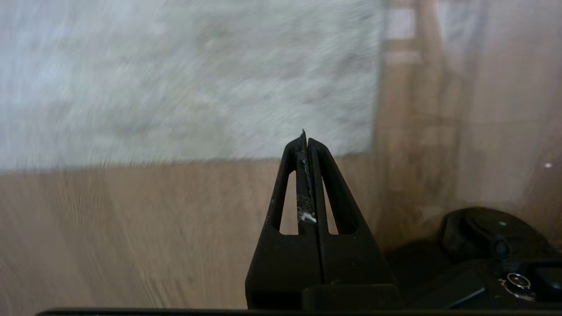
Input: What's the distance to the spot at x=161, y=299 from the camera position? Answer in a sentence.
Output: Measured from the camera, the spot at x=161, y=299 is 65.7 cm away.
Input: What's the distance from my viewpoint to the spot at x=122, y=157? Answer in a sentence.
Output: The picture puts the spot at x=122, y=157 at a depth of 50.0 cm.
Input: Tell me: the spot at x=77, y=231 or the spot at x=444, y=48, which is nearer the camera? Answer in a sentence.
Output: From the camera's viewpoint, the closer of the spot at x=77, y=231 and the spot at x=444, y=48 is the spot at x=444, y=48.
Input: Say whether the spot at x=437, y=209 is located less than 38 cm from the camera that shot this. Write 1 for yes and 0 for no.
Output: 0
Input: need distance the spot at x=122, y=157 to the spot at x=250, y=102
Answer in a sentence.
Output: Measured in 3D, the distance from the spot at x=122, y=157 to the spot at x=250, y=102 is 25.2 cm.
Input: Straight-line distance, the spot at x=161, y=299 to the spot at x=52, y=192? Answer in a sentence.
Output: In the real scene, the spot at x=161, y=299 and the spot at x=52, y=192 are separated by 32.6 cm, point to point.
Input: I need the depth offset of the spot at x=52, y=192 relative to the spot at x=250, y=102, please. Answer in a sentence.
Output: The depth gap between the spot at x=250, y=102 and the farther spot at x=52, y=192 is 10.1 cm.
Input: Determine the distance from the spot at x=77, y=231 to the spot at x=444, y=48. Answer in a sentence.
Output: The spot at x=444, y=48 lies at a distance from the spot at x=77, y=231 of about 75.4 cm.
